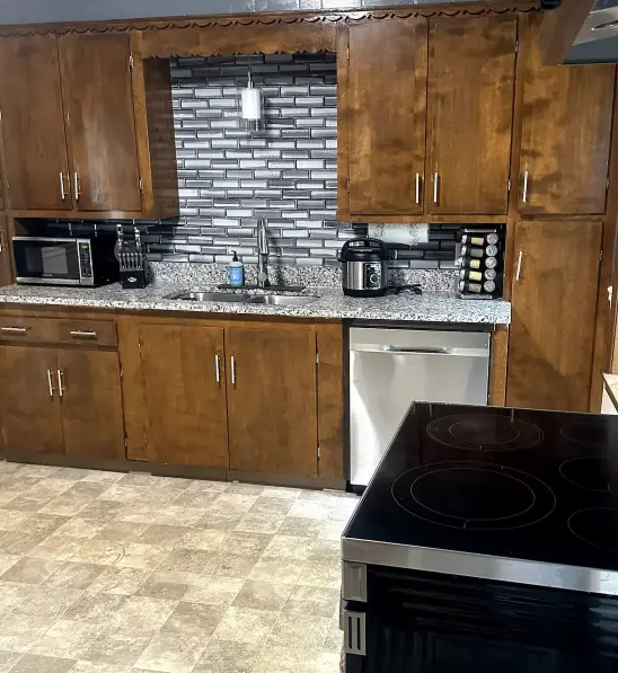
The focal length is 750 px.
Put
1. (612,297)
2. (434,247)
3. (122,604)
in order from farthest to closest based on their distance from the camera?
(434,247) → (612,297) → (122,604)

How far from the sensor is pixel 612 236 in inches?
130

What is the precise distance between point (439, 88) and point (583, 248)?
984 mm

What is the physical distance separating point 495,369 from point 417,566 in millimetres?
2209

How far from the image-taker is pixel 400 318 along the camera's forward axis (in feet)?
11.0

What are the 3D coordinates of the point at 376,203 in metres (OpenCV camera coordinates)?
(0.32, -0.64, 3.61)

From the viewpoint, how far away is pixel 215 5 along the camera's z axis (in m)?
3.81

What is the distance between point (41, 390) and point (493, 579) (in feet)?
10.6

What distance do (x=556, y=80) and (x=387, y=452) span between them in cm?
223

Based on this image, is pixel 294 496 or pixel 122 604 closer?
pixel 122 604

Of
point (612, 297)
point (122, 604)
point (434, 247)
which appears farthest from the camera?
point (434, 247)

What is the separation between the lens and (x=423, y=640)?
4.47ft

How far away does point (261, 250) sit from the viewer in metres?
4.03

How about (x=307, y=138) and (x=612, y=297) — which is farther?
(x=307, y=138)

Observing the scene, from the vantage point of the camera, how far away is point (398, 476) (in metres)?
1.64

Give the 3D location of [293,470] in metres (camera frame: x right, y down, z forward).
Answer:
(-0.08, 0.67, 3.73)

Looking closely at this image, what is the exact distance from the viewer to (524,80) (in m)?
3.33

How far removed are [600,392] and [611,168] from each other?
1.01m

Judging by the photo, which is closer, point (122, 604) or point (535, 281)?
point (122, 604)

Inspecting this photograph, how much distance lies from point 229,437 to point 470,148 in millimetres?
1816

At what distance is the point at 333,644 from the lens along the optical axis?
250 cm

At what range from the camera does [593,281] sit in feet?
11.2

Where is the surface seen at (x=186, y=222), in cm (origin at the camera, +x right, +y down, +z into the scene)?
(-68, -63, 422)
